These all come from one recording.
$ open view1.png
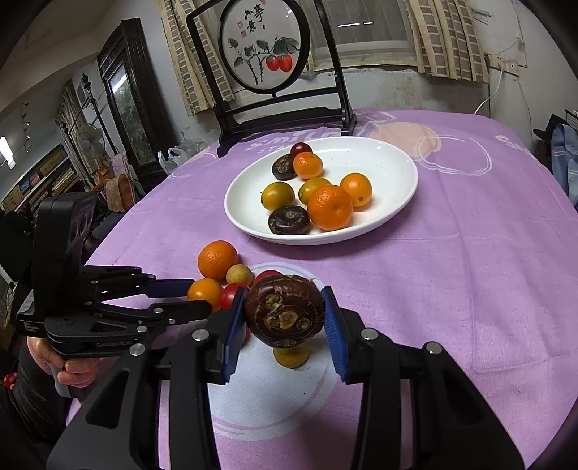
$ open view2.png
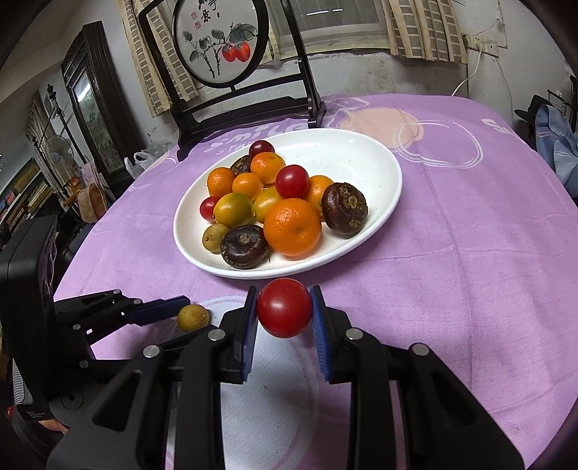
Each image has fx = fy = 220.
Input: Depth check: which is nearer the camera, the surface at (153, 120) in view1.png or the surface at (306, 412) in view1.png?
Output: the surface at (306, 412) in view1.png
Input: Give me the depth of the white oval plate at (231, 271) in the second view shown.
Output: roughly 156 millimetres
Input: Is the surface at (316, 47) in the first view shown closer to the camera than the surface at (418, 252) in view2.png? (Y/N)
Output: N
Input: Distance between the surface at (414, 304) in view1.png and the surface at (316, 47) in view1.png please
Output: roughly 1173 millimetres
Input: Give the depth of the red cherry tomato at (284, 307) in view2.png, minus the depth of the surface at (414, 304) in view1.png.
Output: -48 millimetres
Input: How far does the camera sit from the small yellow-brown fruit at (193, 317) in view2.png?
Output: roughly 158 millimetres
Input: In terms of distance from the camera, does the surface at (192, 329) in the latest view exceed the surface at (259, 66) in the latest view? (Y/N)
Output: N
